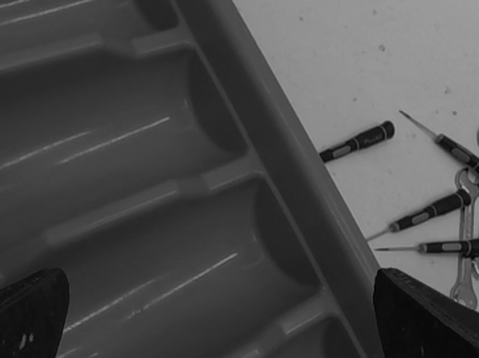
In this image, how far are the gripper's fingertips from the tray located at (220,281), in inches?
10.1

